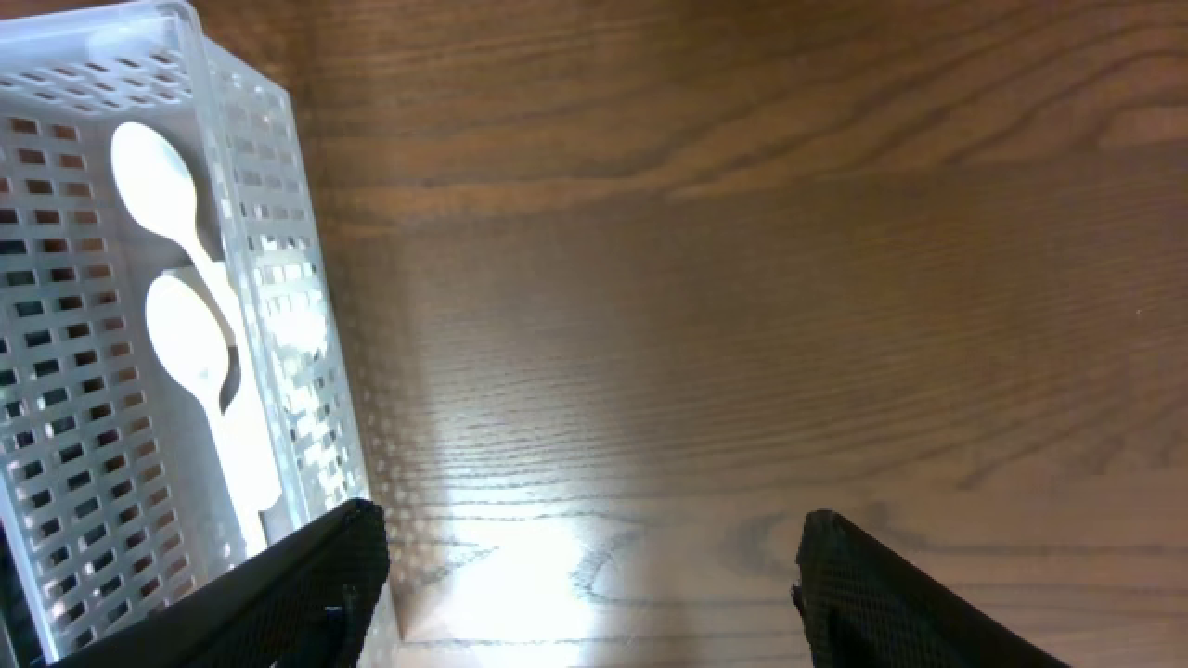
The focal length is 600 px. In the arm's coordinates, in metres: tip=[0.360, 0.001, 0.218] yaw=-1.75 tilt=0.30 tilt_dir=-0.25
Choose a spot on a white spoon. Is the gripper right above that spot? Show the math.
White spoon: at (179, 318)
Going straight down, the gripper lands at: (580, 342)
Offset right in the picture: about -0.205 m
Offset up in the picture: about 0.014 m
Picture right, in the arm's axes = (cos(yaw), sin(yaw)) = (cos(-1.75), sin(-1.75)) = (-0.178, -0.984)
Picture up, in the arm's axes = (-sin(yaw), cos(yaw)) = (0.984, -0.178)
Move = offset right * picture right + offset up * picture up = -0.205 * (-0.178, -0.984) + 0.014 * (0.984, -0.178) = (0.050, 0.199) m
Goal = tip + move = (0.360, 0.001) + (0.050, 0.199) = (0.410, 0.200) m
Distance to move = sqrt(0.050^2 + 0.199^2) = 0.205 m
Lined up (within 0.02 m)? 0.205 >= 0.02, so no
